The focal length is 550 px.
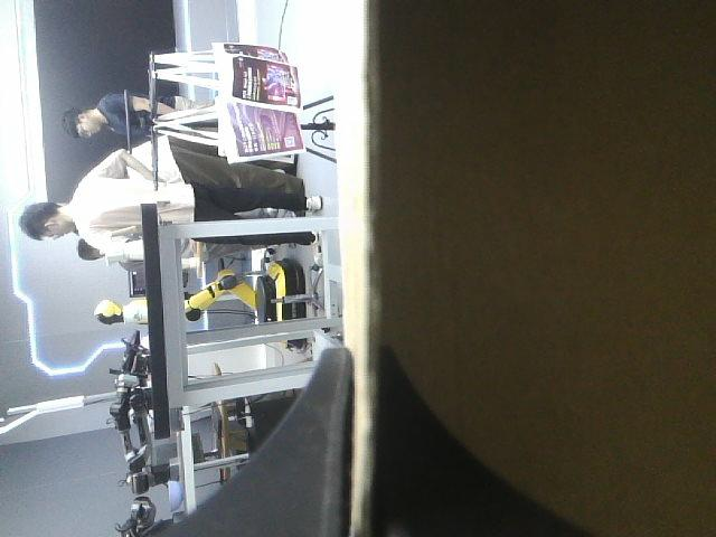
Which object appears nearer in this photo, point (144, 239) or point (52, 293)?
point (144, 239)

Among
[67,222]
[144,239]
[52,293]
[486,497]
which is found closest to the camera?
[486,497]

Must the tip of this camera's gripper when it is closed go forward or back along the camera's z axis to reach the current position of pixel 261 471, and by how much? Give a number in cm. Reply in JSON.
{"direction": "back", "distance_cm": 4.7}

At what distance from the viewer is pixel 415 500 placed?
65 millimetres

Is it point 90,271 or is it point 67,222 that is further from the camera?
point 90,271

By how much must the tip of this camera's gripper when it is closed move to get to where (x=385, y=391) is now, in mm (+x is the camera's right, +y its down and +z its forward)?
(4, -6, -26)

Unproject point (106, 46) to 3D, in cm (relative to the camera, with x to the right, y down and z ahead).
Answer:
(-98.3, -77.6, 222.6)

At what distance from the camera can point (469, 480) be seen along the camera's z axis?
6.9 centimetres

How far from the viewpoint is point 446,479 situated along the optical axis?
70mm

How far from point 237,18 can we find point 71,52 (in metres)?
0.67

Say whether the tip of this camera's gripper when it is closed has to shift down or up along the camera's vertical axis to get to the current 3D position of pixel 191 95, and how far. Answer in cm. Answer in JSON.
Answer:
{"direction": "up", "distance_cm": 45.3}

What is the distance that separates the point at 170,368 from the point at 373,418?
129.6 cm

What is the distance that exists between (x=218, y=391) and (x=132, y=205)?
799 millimetres

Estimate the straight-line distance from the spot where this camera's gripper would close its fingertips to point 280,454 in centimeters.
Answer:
4.4

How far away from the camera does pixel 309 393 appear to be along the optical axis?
0.10 meters

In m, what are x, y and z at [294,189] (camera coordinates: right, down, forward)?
(-0.225, -0.196, 2.107)

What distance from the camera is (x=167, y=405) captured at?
1.28 metres

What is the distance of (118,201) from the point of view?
6.037 feet

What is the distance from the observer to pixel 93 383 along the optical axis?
2.77m

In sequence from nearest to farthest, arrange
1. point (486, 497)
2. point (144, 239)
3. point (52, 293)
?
1. point (486, 497)
2. point (144, 239)
3. point (52, 293)

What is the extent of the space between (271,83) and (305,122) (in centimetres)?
15.8

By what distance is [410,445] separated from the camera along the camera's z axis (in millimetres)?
78

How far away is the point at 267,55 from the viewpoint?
1491 millimetres

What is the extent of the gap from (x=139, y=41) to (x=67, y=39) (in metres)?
0.27

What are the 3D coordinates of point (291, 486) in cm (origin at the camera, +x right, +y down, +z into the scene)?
(-0.8, 3.0, 6.9)

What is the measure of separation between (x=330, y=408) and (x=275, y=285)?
244.2 cm
